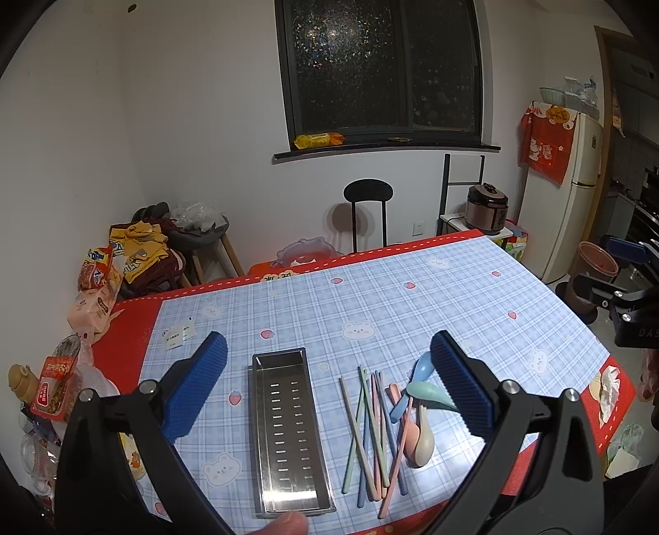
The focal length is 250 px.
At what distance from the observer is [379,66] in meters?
1.12

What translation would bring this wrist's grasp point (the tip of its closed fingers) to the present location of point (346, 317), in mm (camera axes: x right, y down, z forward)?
(35, 79, 405)

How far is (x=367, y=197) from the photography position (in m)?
1.24

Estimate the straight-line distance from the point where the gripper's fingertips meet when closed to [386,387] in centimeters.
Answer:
32.9

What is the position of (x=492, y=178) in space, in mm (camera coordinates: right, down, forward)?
(1241, -651, 1566)

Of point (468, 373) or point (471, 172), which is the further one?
point (471, 172)

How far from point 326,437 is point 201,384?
0.33 m

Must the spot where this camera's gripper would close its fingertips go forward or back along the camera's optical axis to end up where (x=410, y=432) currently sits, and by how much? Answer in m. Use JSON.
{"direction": "forward", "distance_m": 0.172}

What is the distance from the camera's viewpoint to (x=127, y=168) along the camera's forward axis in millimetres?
900

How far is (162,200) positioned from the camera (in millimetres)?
1123

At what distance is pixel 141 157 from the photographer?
966 millimetres

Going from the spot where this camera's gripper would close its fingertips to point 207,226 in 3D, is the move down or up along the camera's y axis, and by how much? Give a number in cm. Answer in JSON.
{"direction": "up", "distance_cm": 20.3}

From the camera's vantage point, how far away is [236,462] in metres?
0.28

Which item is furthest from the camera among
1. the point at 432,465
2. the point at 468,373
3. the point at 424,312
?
the point at 424,312

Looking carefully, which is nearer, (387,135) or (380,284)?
(380,284)

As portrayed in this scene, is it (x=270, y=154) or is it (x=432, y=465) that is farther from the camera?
(x=270, y=154)

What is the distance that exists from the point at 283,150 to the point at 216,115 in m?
0.40

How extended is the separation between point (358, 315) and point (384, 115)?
1282mm

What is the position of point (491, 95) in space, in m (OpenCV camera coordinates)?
(1.137, -1.192, 1.216)

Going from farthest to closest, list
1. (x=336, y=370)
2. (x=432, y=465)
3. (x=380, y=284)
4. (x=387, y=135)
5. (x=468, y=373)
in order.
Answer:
1. (x=387, y=135)
2. (x=380, y=284)
3. (x=336, y=370)
4. (x=432, y=465)
5. (x=468, y=373)

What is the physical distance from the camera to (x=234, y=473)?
268 mm

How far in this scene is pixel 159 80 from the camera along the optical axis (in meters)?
0.78

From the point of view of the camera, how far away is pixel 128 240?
792 millimetres

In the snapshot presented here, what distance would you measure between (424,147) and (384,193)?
0.48 m

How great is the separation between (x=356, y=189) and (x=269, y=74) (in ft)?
2.44

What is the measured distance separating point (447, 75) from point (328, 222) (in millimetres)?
1311

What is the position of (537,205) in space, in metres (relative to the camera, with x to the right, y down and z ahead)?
(1.583, -0.445, 1.418)
